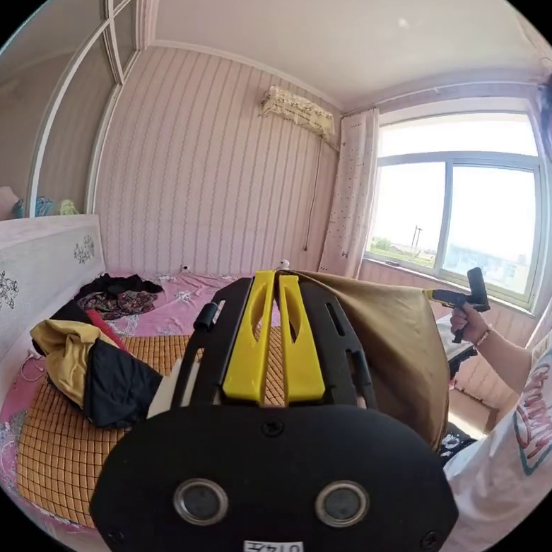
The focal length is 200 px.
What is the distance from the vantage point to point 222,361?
0.069 metres

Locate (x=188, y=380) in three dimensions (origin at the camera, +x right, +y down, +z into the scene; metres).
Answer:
(-0.032, 0.038, 0.063)

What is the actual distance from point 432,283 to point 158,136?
3.030 m

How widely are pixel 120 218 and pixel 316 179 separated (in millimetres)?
2359

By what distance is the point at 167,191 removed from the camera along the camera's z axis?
5.465ft

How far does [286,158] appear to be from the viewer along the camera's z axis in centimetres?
216.6

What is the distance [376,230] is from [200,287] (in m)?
2.221

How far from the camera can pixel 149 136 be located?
139.8 centimetres

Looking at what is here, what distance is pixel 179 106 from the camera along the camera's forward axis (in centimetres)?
142.7

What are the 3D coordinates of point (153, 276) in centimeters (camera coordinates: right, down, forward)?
(-117.8, 0.5, 171.3)

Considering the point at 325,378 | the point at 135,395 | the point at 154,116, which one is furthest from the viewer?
the point at 154,116

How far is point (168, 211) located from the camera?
172.5 centimetres

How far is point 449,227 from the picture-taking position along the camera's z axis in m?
1.606

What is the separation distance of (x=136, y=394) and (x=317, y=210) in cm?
264.8

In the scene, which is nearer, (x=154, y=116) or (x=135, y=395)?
(x=135, y=395)

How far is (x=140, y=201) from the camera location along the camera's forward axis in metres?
1.563

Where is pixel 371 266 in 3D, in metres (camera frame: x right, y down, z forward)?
(1.141, -0.115, 2.216)

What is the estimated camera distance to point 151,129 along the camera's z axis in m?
1.382

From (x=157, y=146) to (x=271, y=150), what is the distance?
1.254 meters

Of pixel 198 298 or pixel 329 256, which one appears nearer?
pixel 198 298

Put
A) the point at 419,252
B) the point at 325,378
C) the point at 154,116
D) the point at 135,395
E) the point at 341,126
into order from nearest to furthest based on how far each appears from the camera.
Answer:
the point at 325,378, the point at 135,395, the point at 154,116, the point at 419,252, the point at 341,126

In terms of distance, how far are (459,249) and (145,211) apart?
3185 mm

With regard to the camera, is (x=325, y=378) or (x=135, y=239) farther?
(x=135, y=239)
